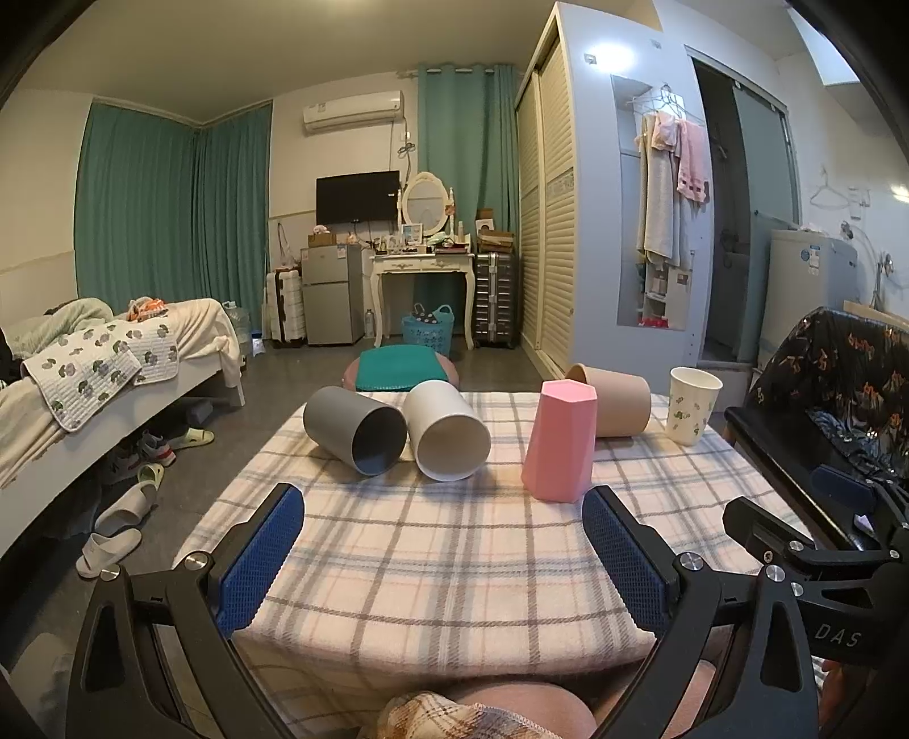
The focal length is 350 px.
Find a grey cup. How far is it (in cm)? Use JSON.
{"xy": [376, 447], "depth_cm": 36.5}
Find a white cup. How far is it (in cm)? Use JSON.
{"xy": [692, 388], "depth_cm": 32.6}
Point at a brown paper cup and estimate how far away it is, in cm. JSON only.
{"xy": [623, 396], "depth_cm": 34.7}
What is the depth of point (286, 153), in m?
2.466
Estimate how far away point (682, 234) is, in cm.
113.1
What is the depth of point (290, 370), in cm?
222.8
